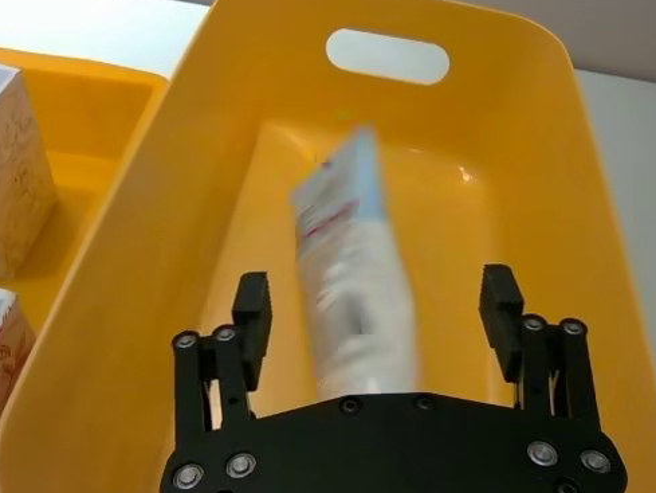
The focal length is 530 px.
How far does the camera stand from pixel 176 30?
0.429 metres

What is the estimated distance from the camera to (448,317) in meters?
0.303

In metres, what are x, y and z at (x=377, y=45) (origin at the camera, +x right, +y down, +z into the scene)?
(0.044, -0.178, 0.457)

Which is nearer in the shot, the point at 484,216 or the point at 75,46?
the point at 484,216

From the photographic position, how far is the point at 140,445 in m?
0.233

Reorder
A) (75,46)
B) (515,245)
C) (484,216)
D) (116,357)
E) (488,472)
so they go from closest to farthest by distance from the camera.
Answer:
(488,472), (116,357), (515,245), (484,216), (75,46)

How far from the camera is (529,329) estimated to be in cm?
15.0

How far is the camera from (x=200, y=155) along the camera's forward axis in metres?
0.275

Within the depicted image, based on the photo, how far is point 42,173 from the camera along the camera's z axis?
0.290 metres

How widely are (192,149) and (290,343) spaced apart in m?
0.113

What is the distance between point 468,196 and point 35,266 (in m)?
0.266

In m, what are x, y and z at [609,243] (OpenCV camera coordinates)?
(0.120, -0.001, 0.217)

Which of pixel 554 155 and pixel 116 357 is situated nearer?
pixel 116 357

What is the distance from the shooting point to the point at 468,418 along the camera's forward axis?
114mm

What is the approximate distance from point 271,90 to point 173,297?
0.155 metres

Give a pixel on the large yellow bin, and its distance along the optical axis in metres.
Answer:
(534,133), 0.306 metres

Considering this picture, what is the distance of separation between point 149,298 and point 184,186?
5.8 cm

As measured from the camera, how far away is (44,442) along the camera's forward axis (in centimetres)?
16.0
